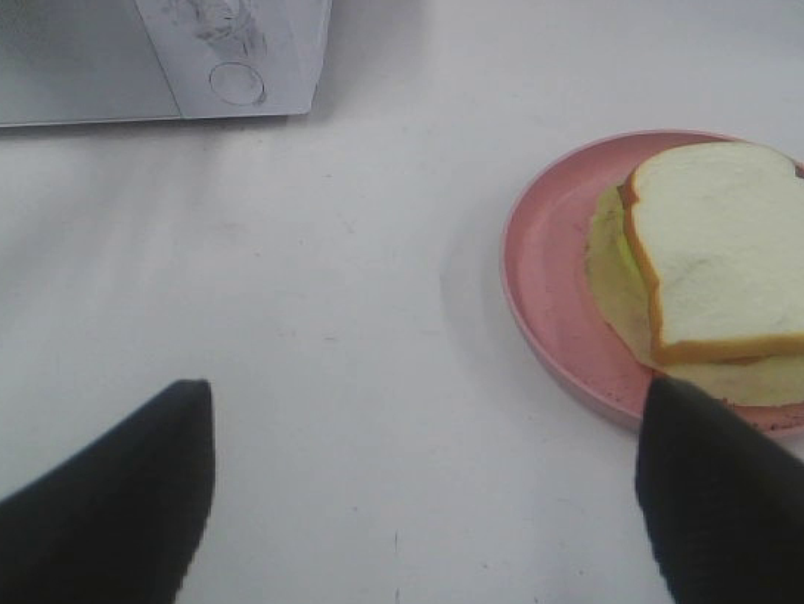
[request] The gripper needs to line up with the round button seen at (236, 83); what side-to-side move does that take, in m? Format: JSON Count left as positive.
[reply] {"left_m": 0.120}
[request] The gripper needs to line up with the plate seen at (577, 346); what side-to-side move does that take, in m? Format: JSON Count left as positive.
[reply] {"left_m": -0.086}
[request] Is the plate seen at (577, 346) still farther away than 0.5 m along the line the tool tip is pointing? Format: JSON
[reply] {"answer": false}
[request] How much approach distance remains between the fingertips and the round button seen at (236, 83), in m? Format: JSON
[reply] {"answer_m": 0.405}
